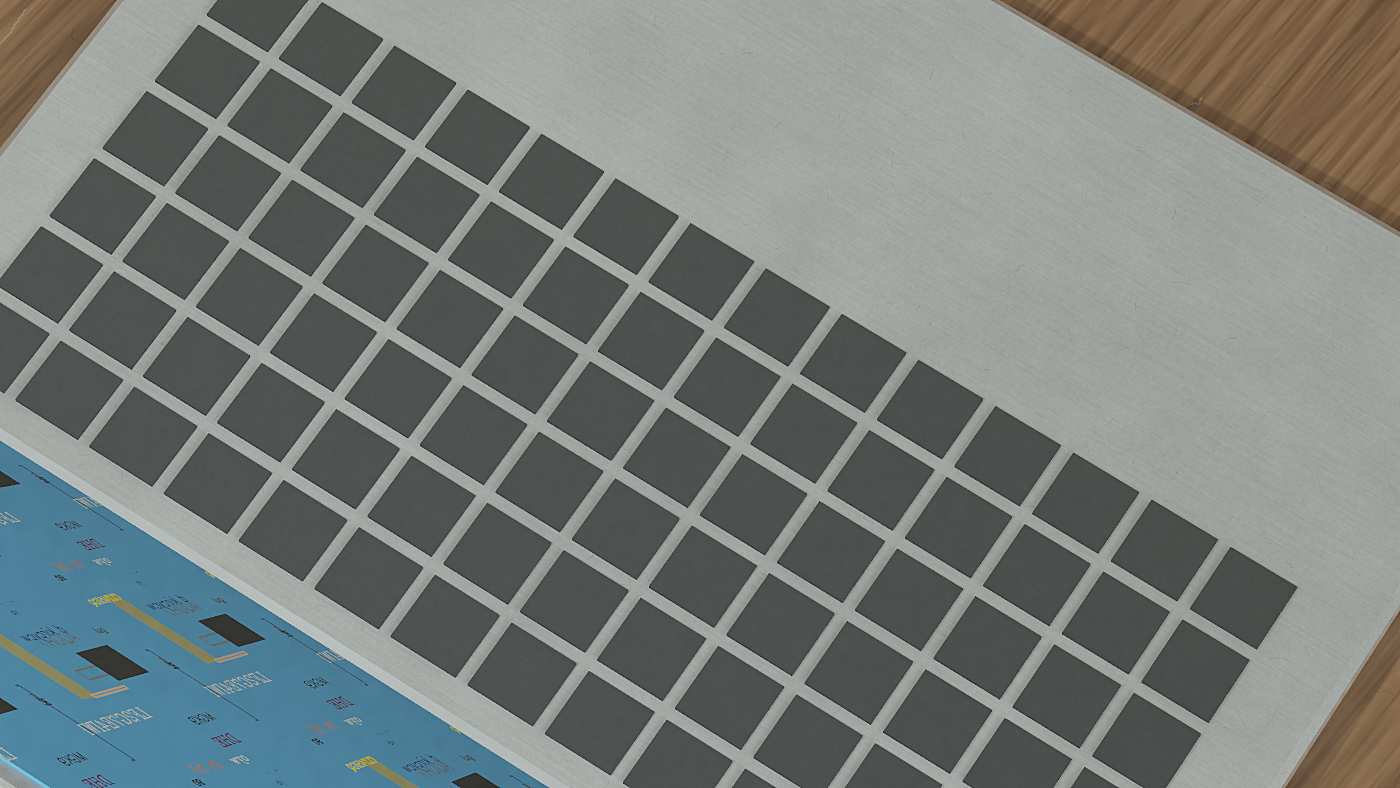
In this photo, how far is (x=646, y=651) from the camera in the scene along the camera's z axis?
40.93 inches

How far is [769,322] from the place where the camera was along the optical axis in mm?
1068

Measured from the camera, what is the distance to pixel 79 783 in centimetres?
88.0

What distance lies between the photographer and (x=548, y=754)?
40.63 inches

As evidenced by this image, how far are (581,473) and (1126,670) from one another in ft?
0.39

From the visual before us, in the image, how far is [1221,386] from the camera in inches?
41.86

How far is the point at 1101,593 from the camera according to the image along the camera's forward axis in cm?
104.4

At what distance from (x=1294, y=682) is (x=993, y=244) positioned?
11.4 cm

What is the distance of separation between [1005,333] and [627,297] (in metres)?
0.08

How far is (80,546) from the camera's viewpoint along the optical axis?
3.311 ft

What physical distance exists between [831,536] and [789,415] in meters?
0.03

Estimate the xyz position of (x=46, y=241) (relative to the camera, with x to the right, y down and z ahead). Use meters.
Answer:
(-0.138, -0.032, 1.075)

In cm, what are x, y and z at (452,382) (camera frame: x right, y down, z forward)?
(-5.2, -0.2, 106.4)

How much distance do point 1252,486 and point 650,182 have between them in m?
0.14

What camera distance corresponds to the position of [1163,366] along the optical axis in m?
1.06

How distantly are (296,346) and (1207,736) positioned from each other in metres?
0.21

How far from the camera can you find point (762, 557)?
1.05 meters

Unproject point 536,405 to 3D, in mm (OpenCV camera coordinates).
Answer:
(-34, 2, 1061)
